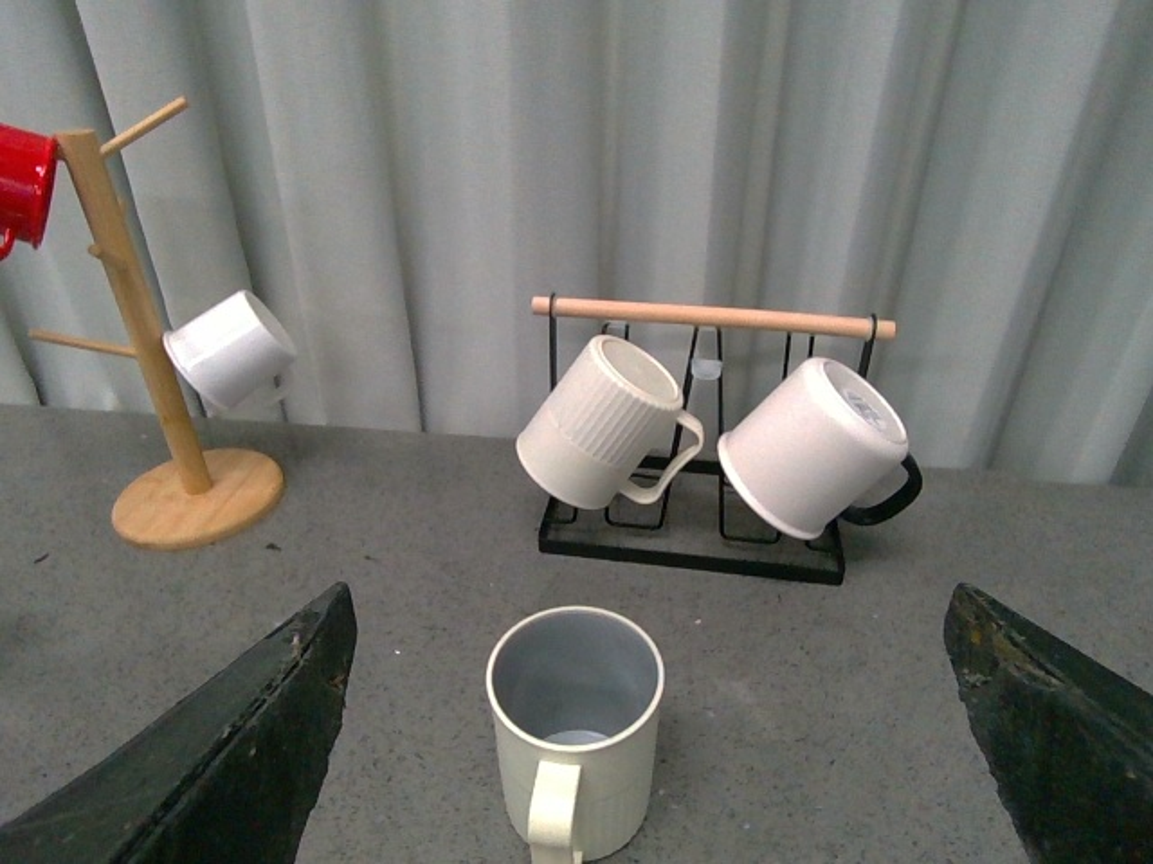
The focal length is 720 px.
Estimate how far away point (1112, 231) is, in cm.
56.0
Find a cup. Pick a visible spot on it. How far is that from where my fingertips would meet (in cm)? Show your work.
Where the fingertips would meet: at (634, 601), depth ≈ 10.0 cm
Cup: at (571, 728), depth ≈ 40.7 cm
Ahead = object depth − fingertip depth = 40.7 − 10.0 = 30.7 cm
Right of the fingertips ≈ -1.1 cm
Down from the fingertips ≈ 14.1 cm
Total distance = √(ahead² + right² + down²) = √(30.7² + (-1.1)² + 14.1²) = 33.8 cm
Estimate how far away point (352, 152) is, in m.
0.552
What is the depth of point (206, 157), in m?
0.579
